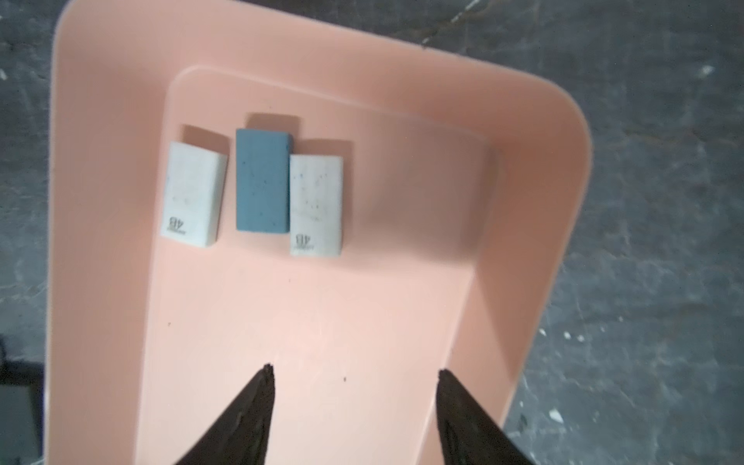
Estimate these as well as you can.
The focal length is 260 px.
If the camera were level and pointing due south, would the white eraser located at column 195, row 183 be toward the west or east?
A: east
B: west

A

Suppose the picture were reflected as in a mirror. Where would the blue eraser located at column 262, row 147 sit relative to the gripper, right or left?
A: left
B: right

B

